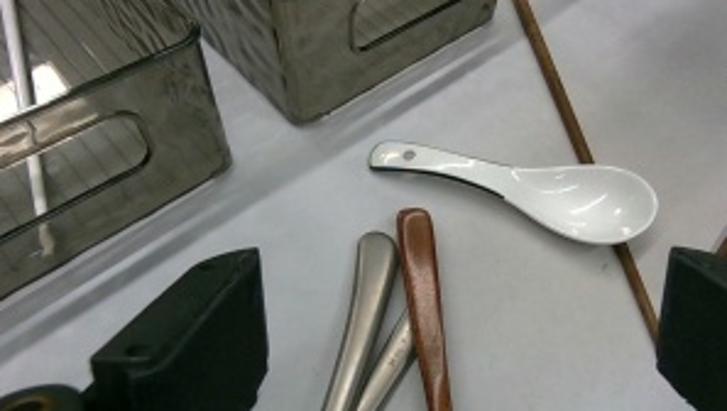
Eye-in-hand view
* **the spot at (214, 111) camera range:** 233 millimeters.
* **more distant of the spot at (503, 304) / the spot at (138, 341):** The spot at (503, 304).
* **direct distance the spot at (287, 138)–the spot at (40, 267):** 120 millimeters.
